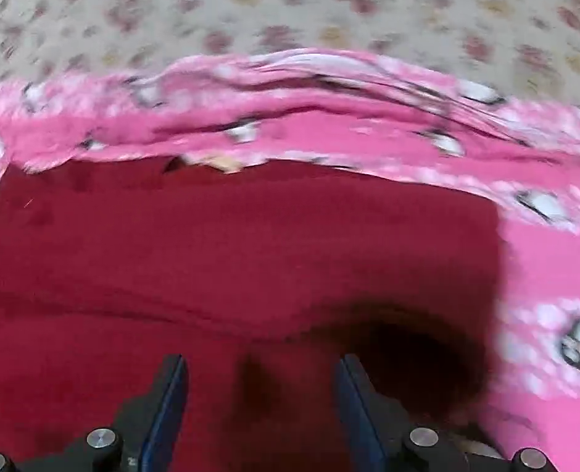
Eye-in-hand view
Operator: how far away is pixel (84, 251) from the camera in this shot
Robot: 0.229 meters
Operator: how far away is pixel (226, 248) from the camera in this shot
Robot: 0.219 meters
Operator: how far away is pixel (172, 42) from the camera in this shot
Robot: 0.356 meters
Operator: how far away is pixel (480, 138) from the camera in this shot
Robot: 0.307 meters
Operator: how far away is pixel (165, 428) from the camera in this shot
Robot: 0.082 meters
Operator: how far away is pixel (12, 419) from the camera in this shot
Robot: 0.149 meters
